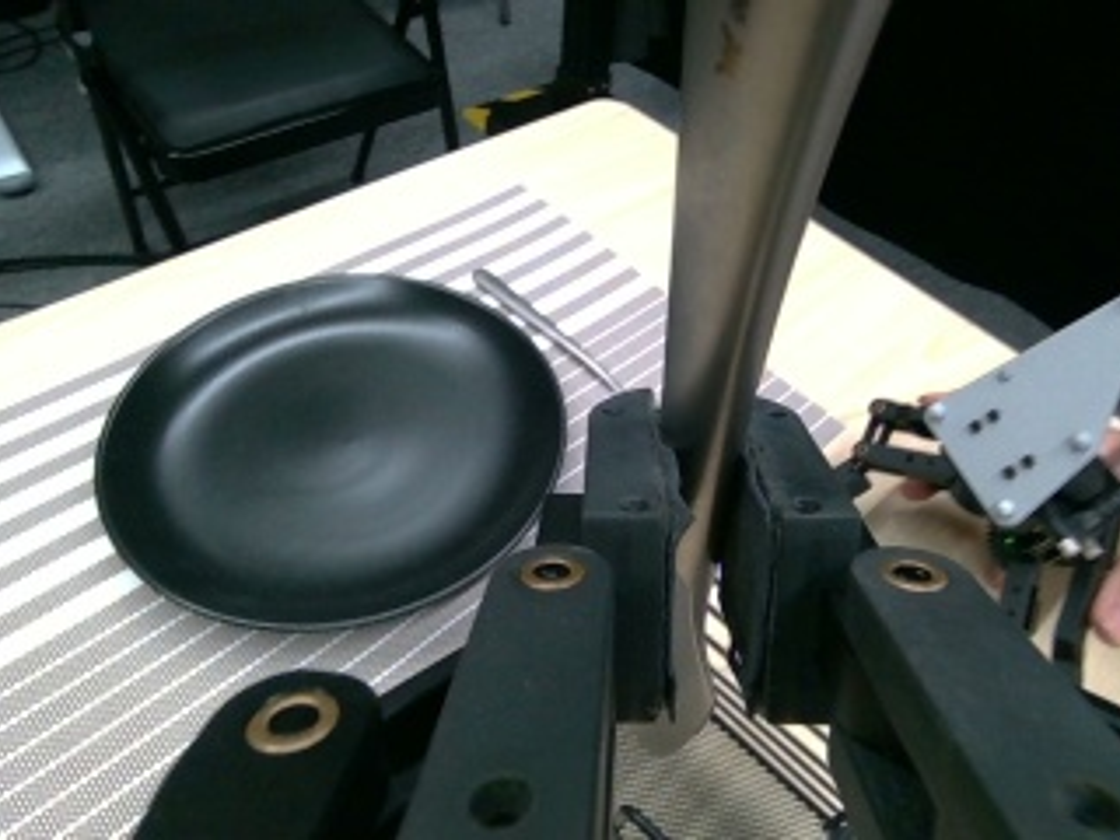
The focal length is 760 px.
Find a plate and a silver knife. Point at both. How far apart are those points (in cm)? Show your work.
Plate: at (330, 449), depth ≈ 37.2 cm
Silver knife: at (484, 278), depth ≈ 46.7 cm
Gap across the image ≈ 11.7 cm
Depth gap = 46.7 − 37.2 = 9.5 cm
Distance = √(gap across the image² + depth gap²) = √(11.7² + 9.5²) = 15.1 cm
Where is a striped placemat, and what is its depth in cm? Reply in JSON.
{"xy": [61, 677], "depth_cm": 29.9}
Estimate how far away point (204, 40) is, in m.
1.007
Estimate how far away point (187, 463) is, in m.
0.354
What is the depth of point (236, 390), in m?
0.383
